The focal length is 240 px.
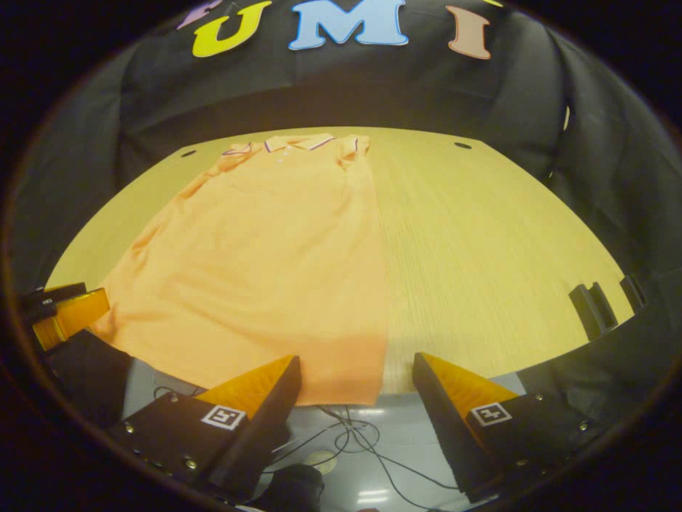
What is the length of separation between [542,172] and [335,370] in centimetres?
91.8

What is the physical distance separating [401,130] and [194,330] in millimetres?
767

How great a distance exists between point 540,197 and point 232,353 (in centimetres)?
56.6

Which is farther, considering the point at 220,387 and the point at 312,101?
the point at 312,101

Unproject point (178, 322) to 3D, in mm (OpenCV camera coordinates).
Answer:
(-150, 66, 165)

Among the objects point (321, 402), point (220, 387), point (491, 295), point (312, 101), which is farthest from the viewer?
point (312, 101)

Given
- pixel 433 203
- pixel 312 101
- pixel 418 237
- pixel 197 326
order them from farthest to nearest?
1. pixel 312 101
2. pixel 433 203
3. pixel 418 237
4. pixel 197 326

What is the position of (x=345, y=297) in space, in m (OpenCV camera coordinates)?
(0.004, 0.040, 0.190)

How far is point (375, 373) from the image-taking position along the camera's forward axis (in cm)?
14.3

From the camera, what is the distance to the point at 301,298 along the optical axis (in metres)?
0.19

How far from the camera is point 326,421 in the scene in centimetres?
67.4

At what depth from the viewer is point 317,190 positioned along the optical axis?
31.4 cm

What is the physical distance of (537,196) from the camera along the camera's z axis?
32.9 centimetres

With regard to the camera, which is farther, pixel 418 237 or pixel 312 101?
pixel 312 101

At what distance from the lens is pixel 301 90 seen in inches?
20.73

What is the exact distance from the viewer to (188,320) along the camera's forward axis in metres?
0.17

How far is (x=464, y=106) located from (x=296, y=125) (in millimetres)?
556

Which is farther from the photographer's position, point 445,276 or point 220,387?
point 445,276

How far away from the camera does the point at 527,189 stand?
346 mm

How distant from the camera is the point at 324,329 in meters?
0.17

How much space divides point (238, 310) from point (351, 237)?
0.454ft

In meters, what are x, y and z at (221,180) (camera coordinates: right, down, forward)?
(-0.212, -0.151, 0.352)

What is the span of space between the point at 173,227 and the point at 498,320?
0.40 m
